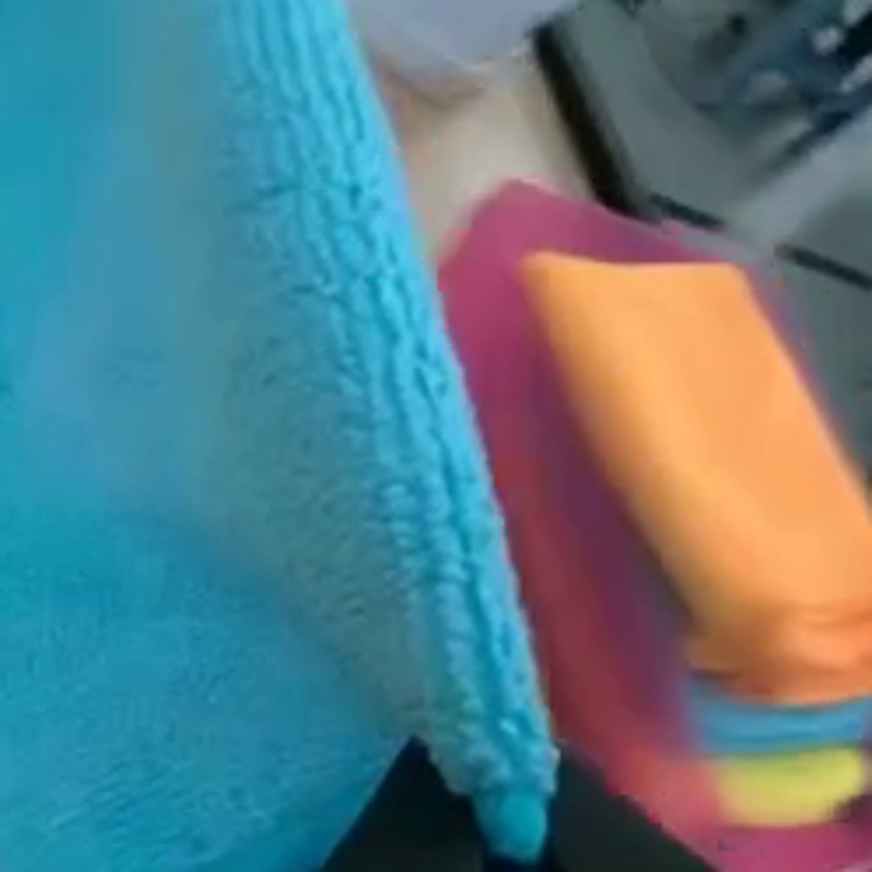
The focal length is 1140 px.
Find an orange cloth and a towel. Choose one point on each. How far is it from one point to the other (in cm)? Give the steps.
Orange cloth: at (705, 425), depth: about 35.0 cm
Towel: at (120, 537), depth: about 13.4 cm
Offset in the image plane: about 13.6 cm
Depth offset = 35.0 - 13.4 = 21.6 cm
Distance = sqrt(offset in the image plane^2 + depth offset^2) = sqrt(13.6^2 + 21.6^2) = 25.5 cm
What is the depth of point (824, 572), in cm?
34.6
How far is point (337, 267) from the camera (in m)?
0.107
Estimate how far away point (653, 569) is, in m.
0.339
